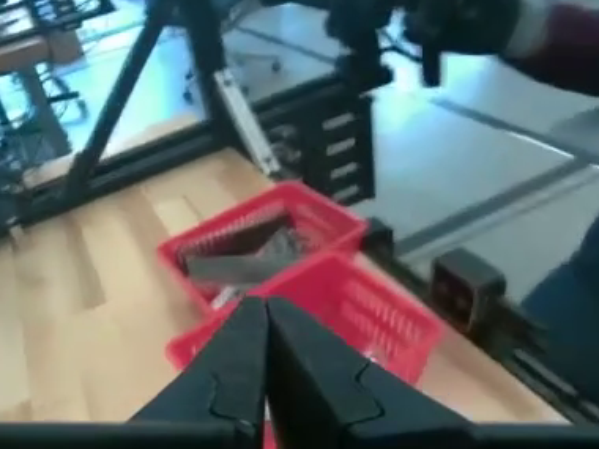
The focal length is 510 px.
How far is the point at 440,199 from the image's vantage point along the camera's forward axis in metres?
1.991

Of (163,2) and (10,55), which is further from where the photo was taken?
(10,55)

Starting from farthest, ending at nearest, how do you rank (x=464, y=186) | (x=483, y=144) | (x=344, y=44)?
1. (x=483, y=144)
2. (x=464, y=186)
3. (x=344, y=44)

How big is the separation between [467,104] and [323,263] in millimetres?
2429

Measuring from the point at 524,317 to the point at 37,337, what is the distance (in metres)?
0.408

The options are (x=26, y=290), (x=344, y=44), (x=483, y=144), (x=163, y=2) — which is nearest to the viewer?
(x=26, y=290)

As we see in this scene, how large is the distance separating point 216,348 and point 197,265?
382 mm

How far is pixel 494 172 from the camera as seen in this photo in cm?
207.5

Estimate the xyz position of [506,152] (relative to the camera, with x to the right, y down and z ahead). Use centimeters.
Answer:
(81.9, -29.1, 219.3)

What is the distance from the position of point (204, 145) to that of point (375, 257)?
1.097ft

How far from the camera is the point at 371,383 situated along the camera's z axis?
0.069m

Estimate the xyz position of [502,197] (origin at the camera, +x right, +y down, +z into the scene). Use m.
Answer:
(0.709, -0.094, 1.940)

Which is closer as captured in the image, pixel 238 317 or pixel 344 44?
pixel 238 317

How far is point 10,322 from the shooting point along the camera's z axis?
1.557ft

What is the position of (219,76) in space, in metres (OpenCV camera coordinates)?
(-0.106, -0.194, 0.663)

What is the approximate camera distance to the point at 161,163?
68.6 cm

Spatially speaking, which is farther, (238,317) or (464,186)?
(464,186)

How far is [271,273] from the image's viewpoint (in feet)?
1.496

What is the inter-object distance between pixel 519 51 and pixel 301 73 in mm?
2841

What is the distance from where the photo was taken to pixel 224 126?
2.300 ft

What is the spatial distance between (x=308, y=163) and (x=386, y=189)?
1.344m

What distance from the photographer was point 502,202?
6.276 feet

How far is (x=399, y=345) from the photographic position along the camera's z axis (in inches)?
14.62
